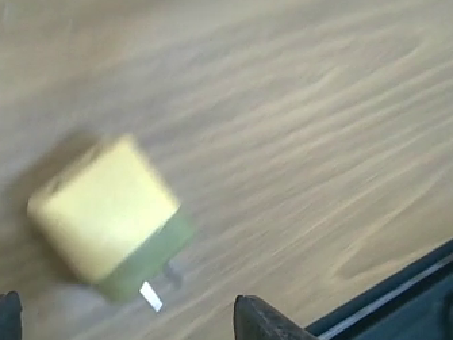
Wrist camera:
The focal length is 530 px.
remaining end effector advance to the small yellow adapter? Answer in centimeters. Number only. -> 3.7
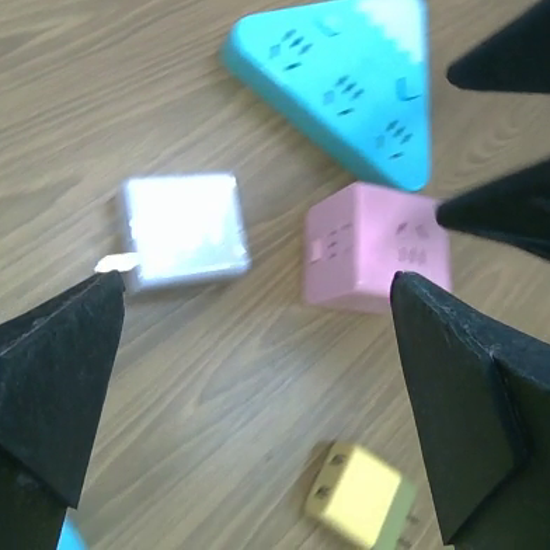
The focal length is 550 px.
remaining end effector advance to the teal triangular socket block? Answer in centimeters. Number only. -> 20.1
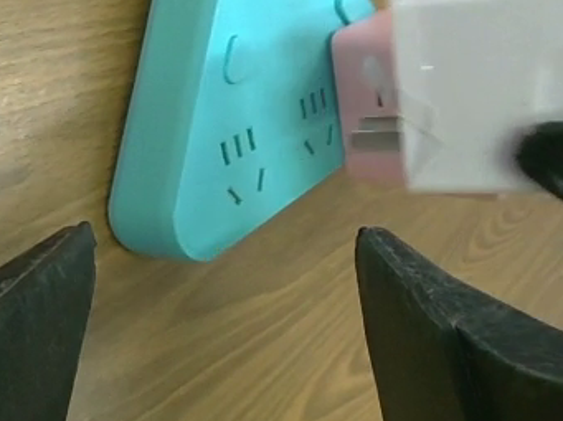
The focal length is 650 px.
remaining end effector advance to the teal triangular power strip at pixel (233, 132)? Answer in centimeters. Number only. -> 5.2
